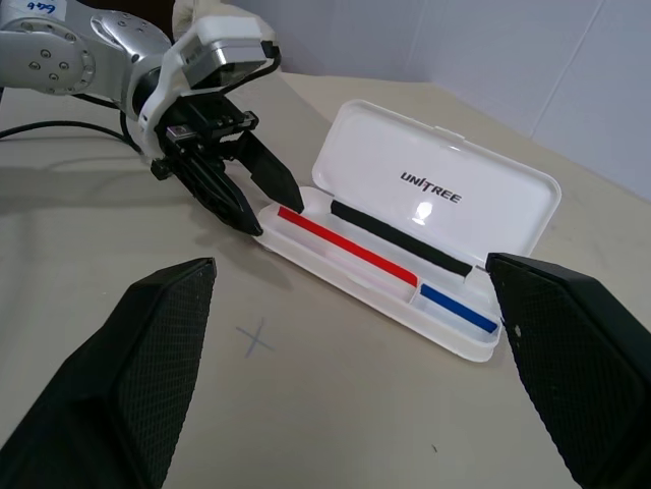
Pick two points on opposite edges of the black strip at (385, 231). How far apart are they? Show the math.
True size ≈ 12.6 cm
Edges: (331, 205), (468, 272)
Apparent size = √((468 - 331)² + (272 - 205)²) = 153 px
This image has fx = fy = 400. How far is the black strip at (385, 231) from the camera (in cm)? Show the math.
Distance from the camera = focal length × true size / apparent size = 400 × 12.6 / 153 = 32.9 cm
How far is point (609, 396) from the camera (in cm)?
6.1
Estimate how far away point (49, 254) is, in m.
0.275
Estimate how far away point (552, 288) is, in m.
0.075
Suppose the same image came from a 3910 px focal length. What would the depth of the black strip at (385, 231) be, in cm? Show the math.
Distance from the camera = focal length × true size / apparent size = 3910 × 12.6 / 153 = 322.0 cm
